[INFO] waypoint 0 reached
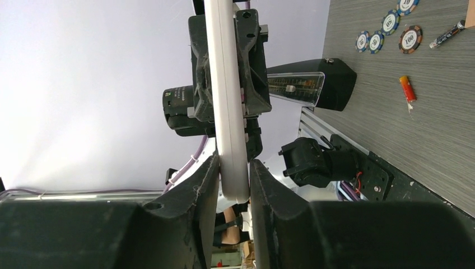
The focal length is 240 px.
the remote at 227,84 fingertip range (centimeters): 5
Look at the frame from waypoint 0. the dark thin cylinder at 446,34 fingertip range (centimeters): 33
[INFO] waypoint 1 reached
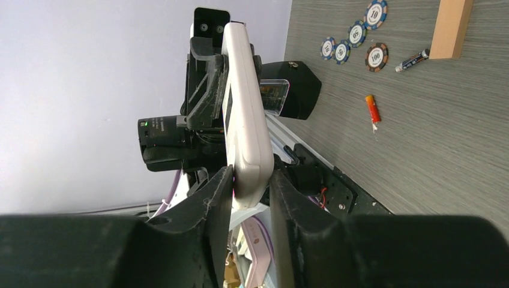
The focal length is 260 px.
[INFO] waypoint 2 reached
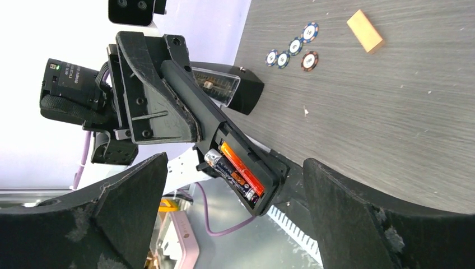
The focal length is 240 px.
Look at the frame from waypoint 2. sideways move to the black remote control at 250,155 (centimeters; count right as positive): 1
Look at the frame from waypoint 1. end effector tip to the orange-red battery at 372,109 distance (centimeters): 29
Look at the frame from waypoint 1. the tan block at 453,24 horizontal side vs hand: right
